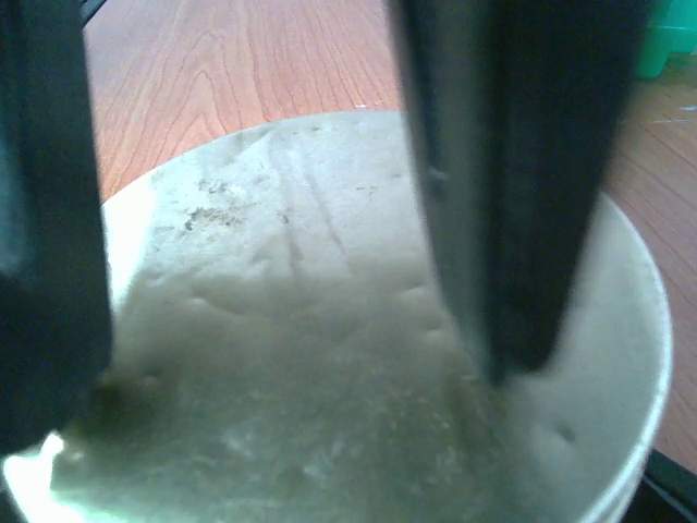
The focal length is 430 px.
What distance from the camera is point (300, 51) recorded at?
0.974ft

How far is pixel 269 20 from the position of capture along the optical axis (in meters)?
0.358

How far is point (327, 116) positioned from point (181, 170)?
0.029 metres

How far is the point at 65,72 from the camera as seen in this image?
0.158 feet

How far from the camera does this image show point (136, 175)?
0.661 feet

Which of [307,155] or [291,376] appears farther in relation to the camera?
[307,155]

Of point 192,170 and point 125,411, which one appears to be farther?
point 192,170

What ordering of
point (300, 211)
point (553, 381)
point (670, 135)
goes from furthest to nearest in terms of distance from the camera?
point (670, 135)
point (300, 211)
point (553, 381)

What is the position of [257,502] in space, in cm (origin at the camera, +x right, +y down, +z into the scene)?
(-0.8, 2.1, 3.7)

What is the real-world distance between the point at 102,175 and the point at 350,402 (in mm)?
208

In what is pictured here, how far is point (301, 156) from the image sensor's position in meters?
0.072

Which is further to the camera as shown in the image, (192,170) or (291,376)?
(192,170)

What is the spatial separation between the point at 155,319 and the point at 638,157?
0.195 metres

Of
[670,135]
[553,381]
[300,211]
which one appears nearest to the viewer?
[553,381]

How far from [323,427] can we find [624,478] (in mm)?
27

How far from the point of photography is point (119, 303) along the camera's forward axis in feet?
0.177

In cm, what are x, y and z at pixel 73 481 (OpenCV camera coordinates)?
(-2.6, 2.1, 4.0)

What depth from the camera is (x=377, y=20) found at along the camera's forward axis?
1.084 ft

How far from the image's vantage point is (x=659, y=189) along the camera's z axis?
0.524ft

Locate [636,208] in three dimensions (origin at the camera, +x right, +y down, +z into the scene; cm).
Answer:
(10.4, -1.9, 15.3)

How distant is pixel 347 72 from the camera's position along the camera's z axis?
0.867 feet

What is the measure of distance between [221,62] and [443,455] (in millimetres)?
318

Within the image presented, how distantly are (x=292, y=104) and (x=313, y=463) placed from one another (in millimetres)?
229
